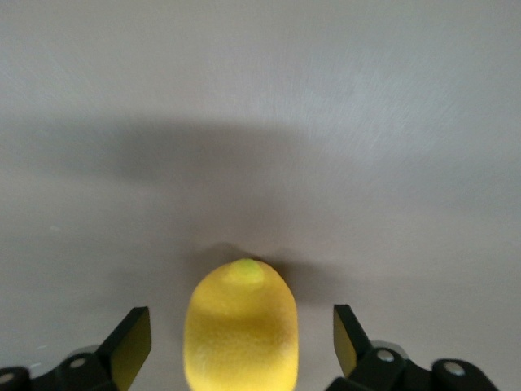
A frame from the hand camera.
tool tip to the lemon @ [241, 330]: 2.8 cm
